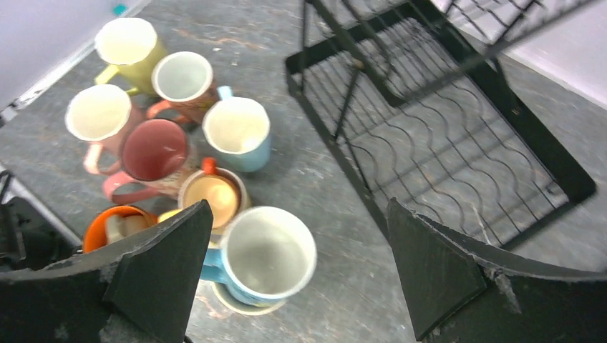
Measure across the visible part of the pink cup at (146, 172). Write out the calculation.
True span ~ 13.1 cm
Edge pixels: (123, 204), (180, 127)
Span in pixels = sqrt((180 - 123)**2 + (204 - 127)**2) = 96 px
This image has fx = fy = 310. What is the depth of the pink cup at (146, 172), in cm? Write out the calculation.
Distance from the camera = focal length * true span / span in pixels = 310 * 13.1 / 96 = 42.3 cm
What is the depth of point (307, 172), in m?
0.498
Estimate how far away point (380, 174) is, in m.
0.481
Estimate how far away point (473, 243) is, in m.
0.092
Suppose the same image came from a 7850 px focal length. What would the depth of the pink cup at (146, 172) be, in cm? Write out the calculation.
Distance from the camera = focal length * true span / span in pixels = 7850 * 13.1 / 96 = 1071.2 cm
